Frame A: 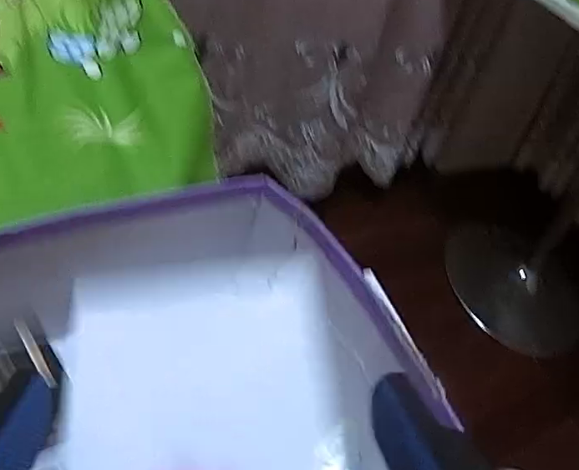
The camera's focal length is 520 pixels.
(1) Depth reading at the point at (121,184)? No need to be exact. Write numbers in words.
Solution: Thirty centimetres
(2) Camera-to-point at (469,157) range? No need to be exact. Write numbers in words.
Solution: One hundred thirty-seven centimetres
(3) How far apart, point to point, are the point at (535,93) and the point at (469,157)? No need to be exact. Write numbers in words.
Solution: Twenty-seven centimetres
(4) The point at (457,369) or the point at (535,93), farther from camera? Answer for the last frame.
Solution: The point at (535,93)
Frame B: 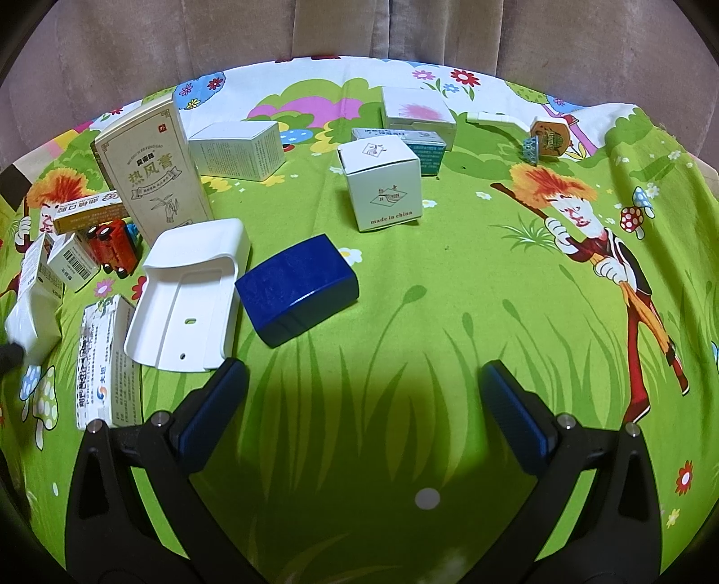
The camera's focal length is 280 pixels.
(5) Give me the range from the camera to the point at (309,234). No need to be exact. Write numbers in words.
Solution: Sixteen centimetres
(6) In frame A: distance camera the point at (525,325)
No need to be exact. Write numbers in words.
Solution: One hundred ten centimetres
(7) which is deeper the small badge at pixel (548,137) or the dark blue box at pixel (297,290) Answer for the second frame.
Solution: The small badge
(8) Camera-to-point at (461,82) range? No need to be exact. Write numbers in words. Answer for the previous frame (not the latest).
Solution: One hundred thirteen centimetres
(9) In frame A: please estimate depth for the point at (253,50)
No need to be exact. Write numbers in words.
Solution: Eighty-five centimetres
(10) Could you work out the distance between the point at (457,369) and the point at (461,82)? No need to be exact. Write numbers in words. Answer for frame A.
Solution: Sixty-four centimetres
